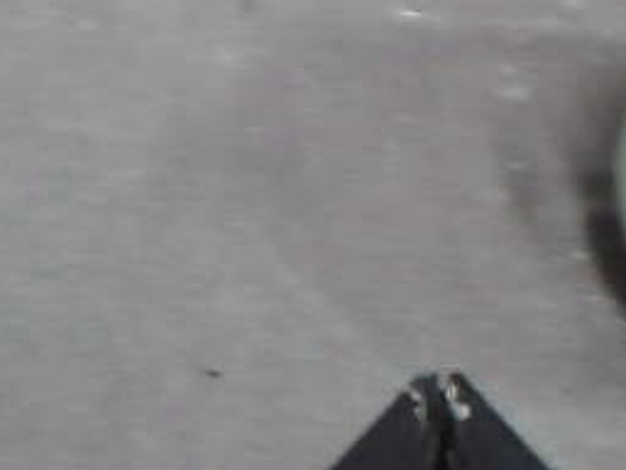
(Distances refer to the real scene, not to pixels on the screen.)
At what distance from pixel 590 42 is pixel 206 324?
28.6 cm

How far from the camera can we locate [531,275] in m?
0.365

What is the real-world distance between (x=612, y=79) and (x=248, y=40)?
16.6 cm

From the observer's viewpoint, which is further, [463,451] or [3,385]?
[3,385]

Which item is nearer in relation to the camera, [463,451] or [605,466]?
[463,451]

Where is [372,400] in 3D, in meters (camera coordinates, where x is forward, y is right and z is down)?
(0.310, 0.017, 0.046)

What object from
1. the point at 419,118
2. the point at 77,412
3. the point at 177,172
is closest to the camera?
the point at 77,412

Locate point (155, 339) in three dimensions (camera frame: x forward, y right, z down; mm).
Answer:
(319, -44, 29)

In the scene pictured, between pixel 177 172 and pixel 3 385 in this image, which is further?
pixel 177 172

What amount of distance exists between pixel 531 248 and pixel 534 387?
71 mm

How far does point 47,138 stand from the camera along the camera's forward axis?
0.396 m

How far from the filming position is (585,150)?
43.9 centimetres

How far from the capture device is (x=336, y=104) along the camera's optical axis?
44.5 centimetres

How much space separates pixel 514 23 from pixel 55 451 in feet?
1.109

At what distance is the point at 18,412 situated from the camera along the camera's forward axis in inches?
11.52

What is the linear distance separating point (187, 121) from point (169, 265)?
0.289 feet

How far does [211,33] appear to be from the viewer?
482 mm

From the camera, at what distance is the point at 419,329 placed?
13.23 inches

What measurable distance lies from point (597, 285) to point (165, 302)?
0.142m

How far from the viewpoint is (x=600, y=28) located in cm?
54.4

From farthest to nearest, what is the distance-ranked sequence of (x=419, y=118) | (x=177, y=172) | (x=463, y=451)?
(x=419, y=118)
(x=177, y=172)
(x=463, y=451)

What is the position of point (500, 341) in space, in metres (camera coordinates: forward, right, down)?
(0.336, 0.057, 0.033)

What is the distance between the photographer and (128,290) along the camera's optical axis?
13.19 inches
